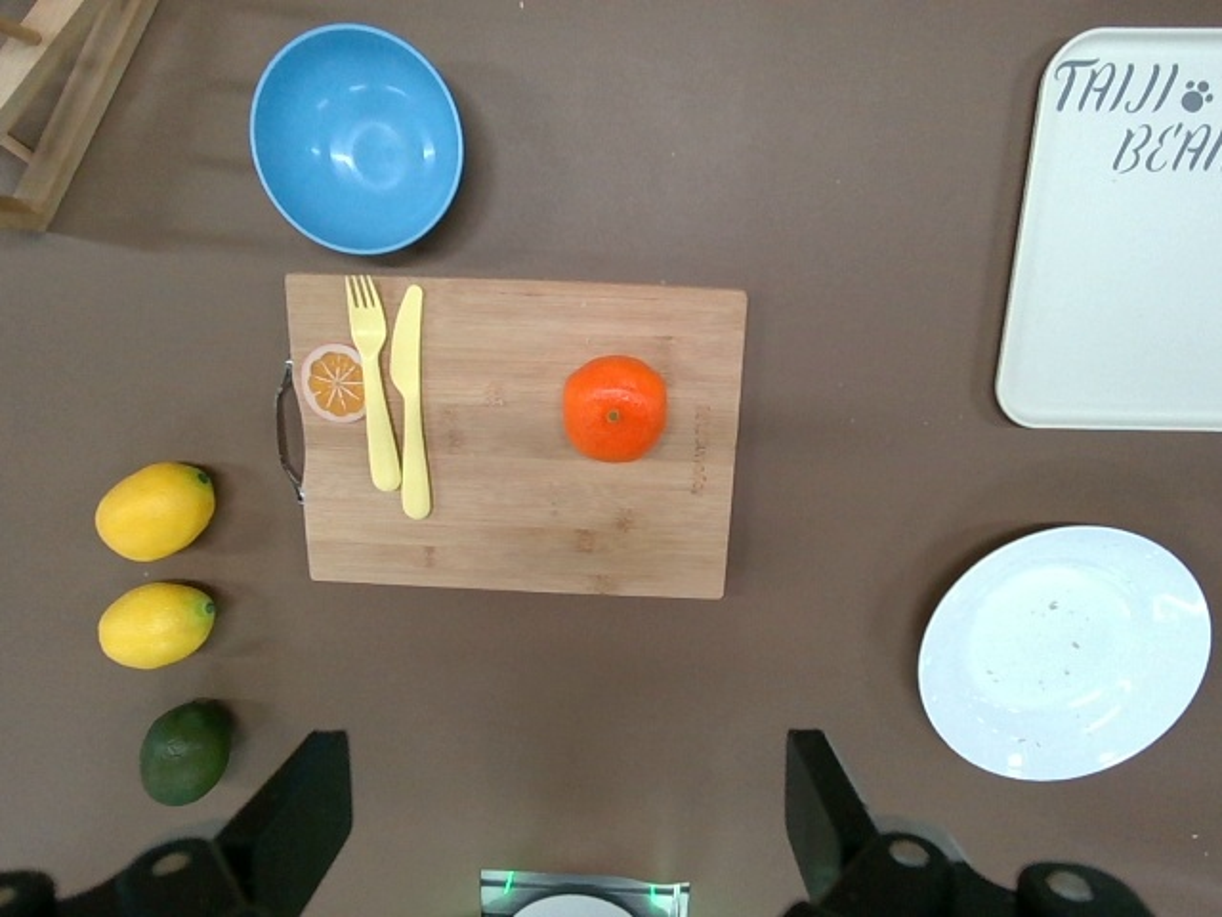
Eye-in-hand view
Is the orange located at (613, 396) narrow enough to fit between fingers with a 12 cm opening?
yes
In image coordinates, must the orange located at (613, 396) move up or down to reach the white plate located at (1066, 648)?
down
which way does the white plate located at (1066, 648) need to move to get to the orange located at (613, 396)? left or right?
left
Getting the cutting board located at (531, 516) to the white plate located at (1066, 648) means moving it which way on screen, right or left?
right
